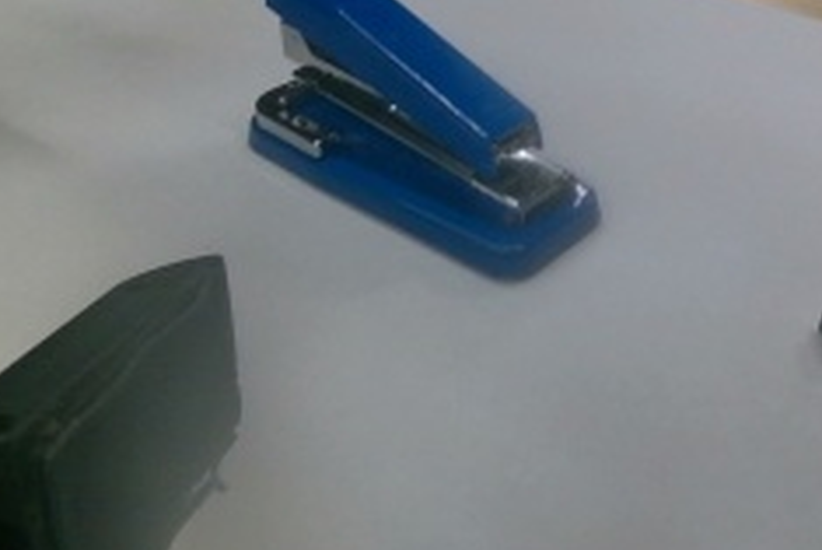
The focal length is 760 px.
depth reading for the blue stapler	0.25 m
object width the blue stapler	0.06 m
